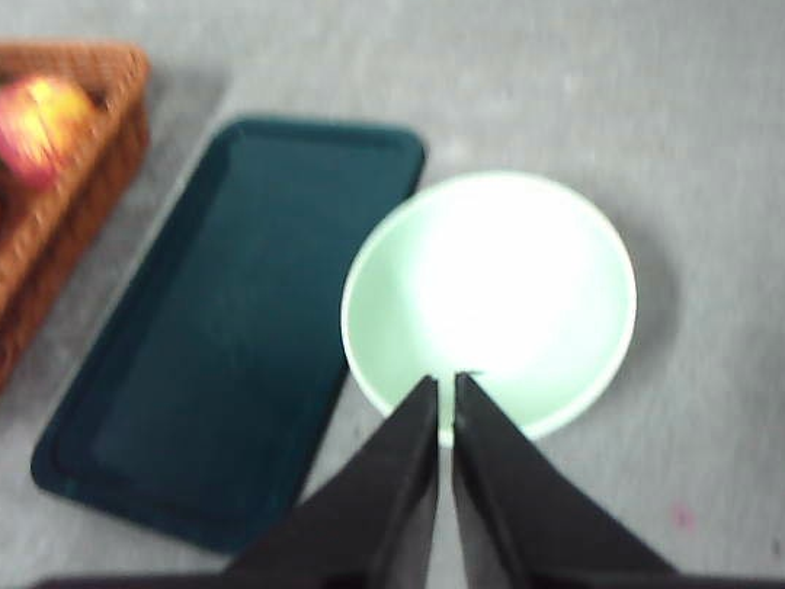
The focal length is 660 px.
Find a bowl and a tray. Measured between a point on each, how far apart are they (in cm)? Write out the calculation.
Bowl: pixel (490, 298), depth ≈ 36.4 cm
Tray: pixel (228, 370), depth ≈ 37.2 cm
Offset in the image plane ≈ 15.3 cm
Depth offset = 37.2 - 36.4 = 0.8 cm
Distance = √(offset in the image plane² + depth offset²) = √(15.3² + 0.8²) = 15.3 cm
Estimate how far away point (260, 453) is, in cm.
34.2
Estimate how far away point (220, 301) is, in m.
0.398
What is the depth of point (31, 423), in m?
0.388
